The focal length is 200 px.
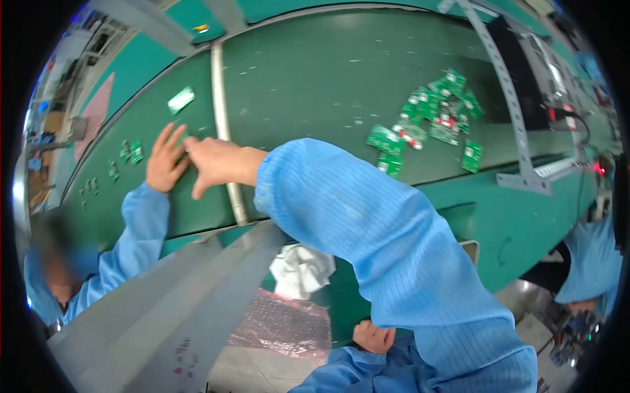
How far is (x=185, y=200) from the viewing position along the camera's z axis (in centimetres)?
34.4

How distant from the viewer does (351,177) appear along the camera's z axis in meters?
0.194

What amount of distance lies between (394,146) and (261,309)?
0.414 m

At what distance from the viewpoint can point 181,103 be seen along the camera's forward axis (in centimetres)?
30.3

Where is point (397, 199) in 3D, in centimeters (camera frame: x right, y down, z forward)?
(7.1, -0.4, 18.3)

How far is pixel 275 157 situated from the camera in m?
0.195

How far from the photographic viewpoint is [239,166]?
220mm

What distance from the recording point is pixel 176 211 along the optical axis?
33.8 cm

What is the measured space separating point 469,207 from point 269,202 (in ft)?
1.201

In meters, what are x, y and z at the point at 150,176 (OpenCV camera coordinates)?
(-0.347, -0.056, 0.289)

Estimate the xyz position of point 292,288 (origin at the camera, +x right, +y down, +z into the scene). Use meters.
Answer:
(-0.050, 0.141, 0.312)

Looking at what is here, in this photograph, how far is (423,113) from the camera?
0.298m

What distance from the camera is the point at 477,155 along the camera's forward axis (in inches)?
12.02

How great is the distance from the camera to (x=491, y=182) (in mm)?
310
